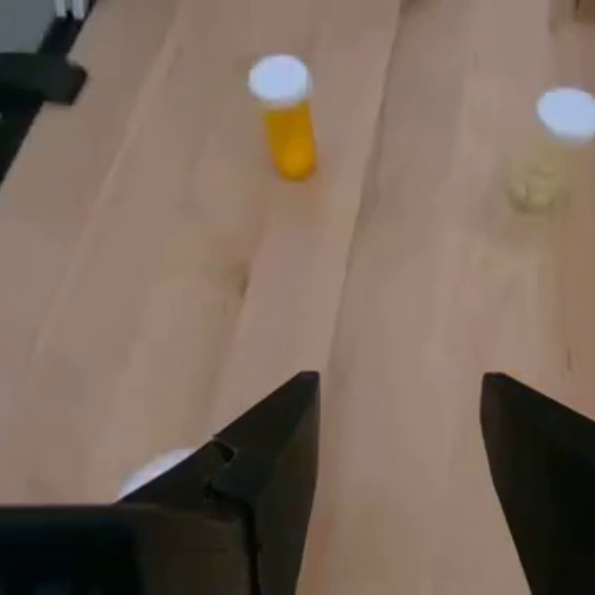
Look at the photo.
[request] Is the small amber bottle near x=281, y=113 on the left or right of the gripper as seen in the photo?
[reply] Should be left.
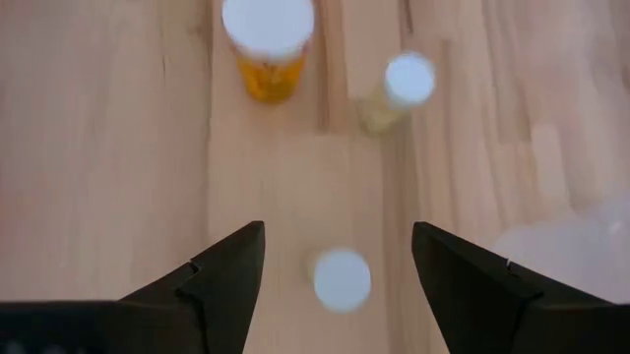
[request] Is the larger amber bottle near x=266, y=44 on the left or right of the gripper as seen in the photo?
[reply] Should be left.
